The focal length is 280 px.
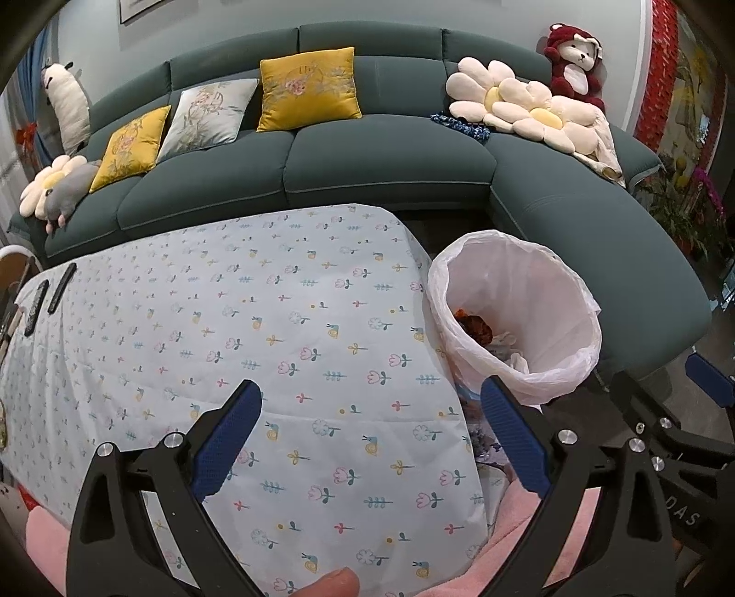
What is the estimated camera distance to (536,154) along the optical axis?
80.4 cm

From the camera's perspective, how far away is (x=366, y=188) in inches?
32.25

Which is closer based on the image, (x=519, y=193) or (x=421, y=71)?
(x=519, y=193)

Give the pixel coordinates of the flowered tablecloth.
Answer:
[257, 340]

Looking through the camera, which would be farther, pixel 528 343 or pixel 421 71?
pixel 421 71

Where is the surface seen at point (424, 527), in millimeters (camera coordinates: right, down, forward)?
(49, 203, 185)

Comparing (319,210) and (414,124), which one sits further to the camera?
(414,124)

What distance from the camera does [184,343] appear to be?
30.8 centimetres

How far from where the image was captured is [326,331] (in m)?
0.323

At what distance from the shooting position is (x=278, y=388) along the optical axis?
27.6cm

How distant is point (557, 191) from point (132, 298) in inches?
41.08

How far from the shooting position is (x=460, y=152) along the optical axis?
804mm

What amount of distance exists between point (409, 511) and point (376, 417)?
101 millimetres

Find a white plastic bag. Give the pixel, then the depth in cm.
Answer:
(515,312), 46.7 cm

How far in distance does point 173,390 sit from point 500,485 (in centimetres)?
40.4

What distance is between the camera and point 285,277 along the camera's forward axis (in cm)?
37.8

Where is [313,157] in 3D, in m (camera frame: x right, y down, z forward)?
(-0.168, -0.430, 0.780)

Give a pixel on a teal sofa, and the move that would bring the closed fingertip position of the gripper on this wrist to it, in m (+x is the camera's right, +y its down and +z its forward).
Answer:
(368, 161), offset (-0.002, -0.446, 0.650)

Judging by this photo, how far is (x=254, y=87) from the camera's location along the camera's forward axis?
926mm

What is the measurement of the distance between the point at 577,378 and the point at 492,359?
0.116 m
